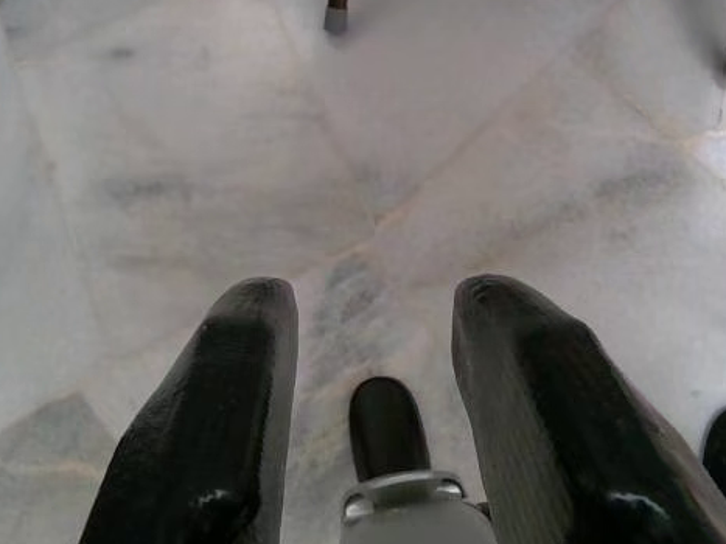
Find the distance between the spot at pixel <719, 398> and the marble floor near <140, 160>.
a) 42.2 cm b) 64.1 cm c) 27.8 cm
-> b)
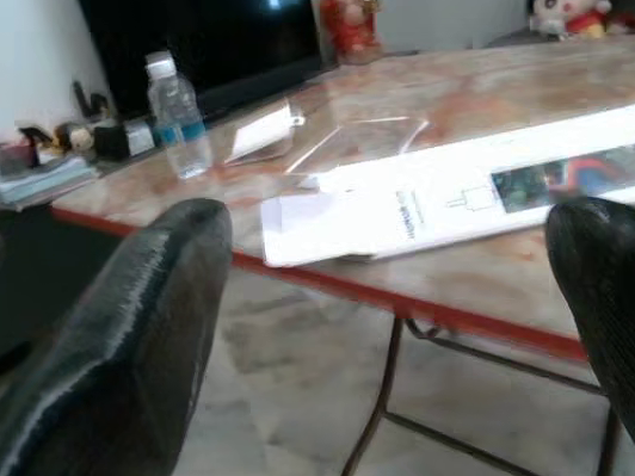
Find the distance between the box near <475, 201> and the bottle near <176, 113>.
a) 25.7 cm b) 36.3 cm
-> b)
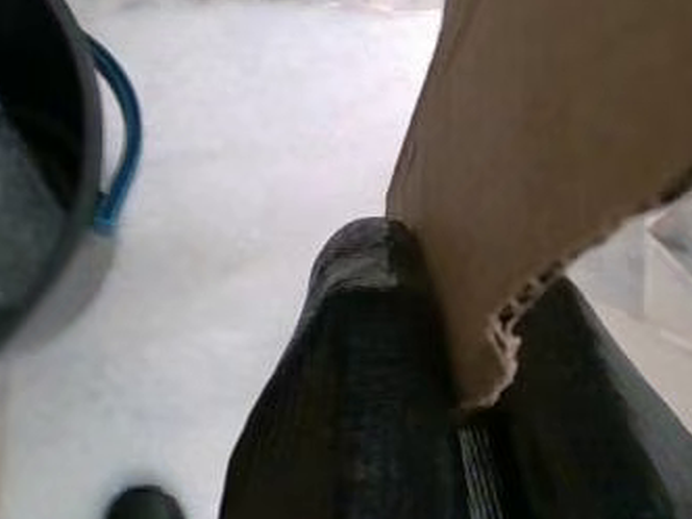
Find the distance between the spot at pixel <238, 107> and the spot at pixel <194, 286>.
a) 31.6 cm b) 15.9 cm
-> b)
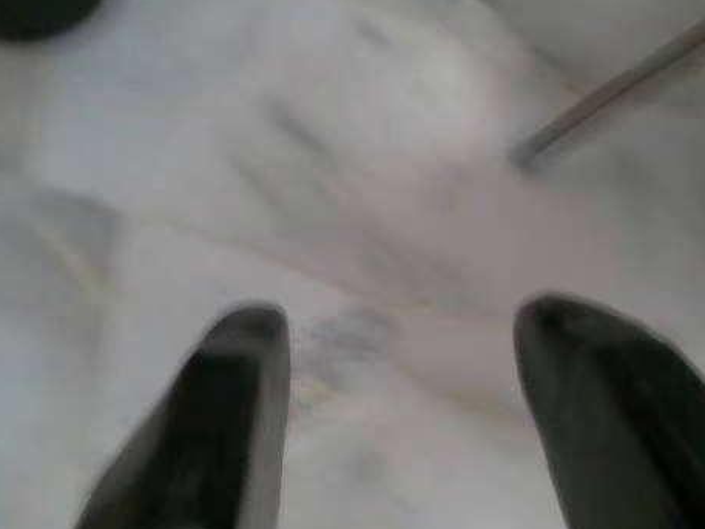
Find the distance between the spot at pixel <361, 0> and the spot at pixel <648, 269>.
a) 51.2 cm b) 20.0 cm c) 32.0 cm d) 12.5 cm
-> a)
